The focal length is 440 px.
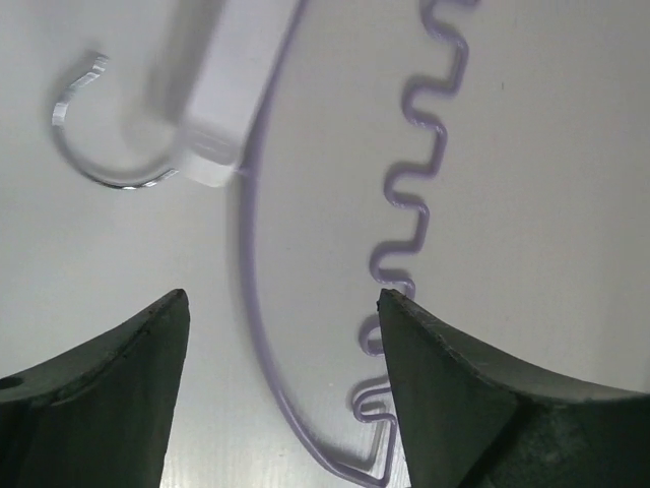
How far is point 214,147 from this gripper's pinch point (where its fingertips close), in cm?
8.1

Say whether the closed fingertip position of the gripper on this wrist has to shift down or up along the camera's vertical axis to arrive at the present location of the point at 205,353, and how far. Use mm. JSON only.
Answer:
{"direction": "down", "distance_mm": 42}

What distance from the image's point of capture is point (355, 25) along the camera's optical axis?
8.93 inches

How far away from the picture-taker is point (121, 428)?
8.5 cm

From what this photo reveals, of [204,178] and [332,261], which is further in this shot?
[332,261]

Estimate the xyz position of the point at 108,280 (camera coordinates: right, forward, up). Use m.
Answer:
(-0.106, 0.204, -0.018)

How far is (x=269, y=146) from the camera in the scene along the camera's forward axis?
223 mm

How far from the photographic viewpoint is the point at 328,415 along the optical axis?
283 millimetres

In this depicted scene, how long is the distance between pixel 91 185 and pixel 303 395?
17.2cm

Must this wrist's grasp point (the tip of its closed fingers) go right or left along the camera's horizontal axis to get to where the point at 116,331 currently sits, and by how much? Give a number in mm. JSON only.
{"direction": "left", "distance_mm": 36}

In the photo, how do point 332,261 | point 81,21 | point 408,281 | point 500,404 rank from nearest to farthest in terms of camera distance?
point 500,404, point 81,21, point 332,261, point 408,281

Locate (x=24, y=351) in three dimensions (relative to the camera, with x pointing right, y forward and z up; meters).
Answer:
(-0.143, 0.195, -0.051)

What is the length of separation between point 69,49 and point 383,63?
154mm

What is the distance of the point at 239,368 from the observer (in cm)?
24.7

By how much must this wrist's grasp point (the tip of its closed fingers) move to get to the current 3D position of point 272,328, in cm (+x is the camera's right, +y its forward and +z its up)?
(-1.6, 10.1, -3.0)

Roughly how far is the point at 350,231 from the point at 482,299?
12.1 centimetres

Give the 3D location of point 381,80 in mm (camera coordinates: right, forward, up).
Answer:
(30, 240, 89)

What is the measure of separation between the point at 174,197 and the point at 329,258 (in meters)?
0.094

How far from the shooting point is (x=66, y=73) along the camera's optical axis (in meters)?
0.177

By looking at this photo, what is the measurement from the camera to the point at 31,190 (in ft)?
0.594

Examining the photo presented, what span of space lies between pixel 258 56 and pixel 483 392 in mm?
169

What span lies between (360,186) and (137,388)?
7.08 inches

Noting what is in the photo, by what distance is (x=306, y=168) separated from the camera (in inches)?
9.22

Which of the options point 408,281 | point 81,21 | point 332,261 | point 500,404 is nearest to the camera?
point 500,404

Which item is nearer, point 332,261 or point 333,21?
point 333,21

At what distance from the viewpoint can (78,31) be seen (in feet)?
0.574

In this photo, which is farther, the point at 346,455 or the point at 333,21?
the point at 346,455
